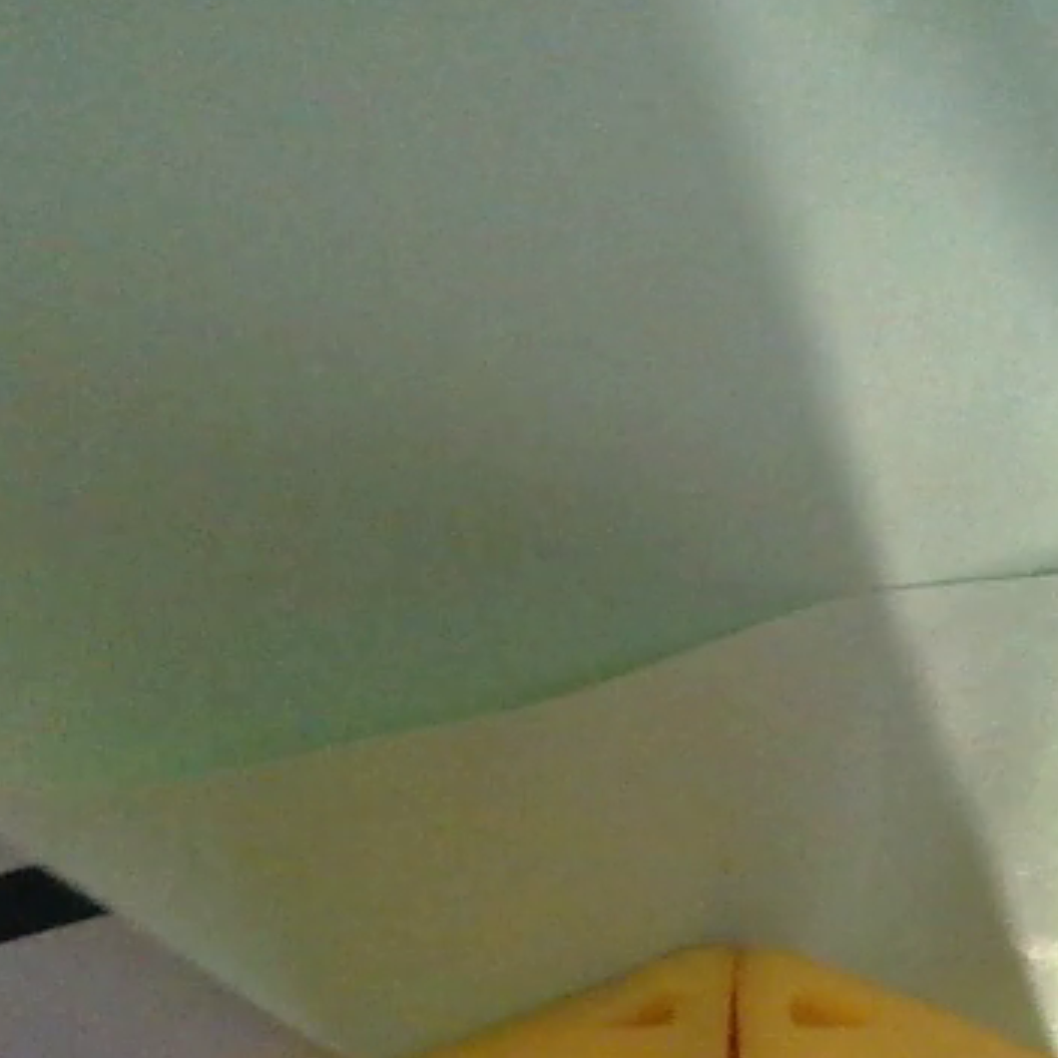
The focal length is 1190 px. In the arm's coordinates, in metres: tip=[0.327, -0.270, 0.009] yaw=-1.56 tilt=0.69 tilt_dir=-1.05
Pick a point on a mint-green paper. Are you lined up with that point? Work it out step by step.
Mint-green paper: at (371, 311)
Spot straight below the gripper: (724, 1002)
Offset right in the image ~ -0.026 m
Offset up in the image ~ 0.052 m
Image right, in the arm's axes = (cos(yaw), sin(yaw)) = (cos(-1.56), sin(-1.56)) = (0.011, -1.000)
Image up, in the arm's axes = (-sin(yaw), cos(yaw)) = (1.000, 0.011)
Move = offset right * image right + offset up * image up = -0.026 * (0.011, -1.000) + 0.052 * (1.000, 0.011) = (0.052, 0.027) m
New position = tip + move = (0.327, -0.270) + (0.052, 0.027) = (0.379, -0.243) m
Distance to move = sqrt(0.052**2 + 0.027**2) = 0.059 m
Lined up (within 0.02 m)? 0.059 >= 0.02, so no
